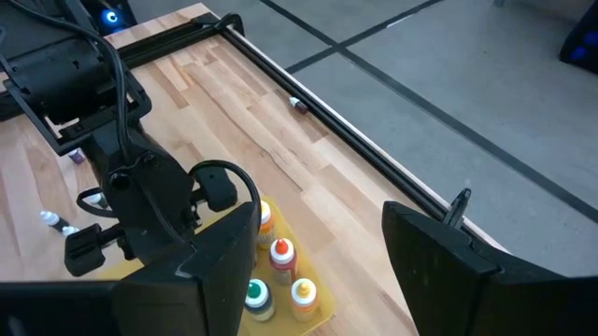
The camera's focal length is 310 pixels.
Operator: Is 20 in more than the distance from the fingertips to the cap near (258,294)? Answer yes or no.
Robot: yes
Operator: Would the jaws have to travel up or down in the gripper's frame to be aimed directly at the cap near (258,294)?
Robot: down
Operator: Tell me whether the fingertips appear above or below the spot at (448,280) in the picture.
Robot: above
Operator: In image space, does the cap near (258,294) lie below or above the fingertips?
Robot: below
